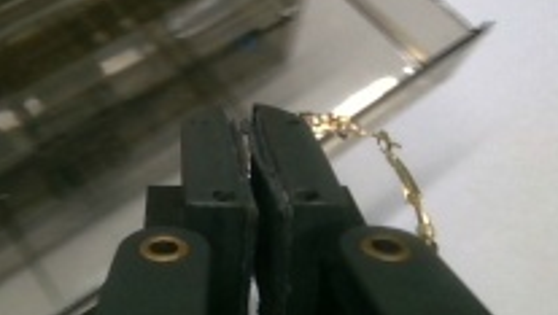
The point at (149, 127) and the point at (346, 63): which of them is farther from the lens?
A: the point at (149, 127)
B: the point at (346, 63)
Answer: B
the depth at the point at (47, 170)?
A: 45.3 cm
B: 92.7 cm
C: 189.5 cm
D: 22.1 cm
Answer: D
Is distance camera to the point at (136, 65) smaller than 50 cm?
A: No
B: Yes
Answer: B
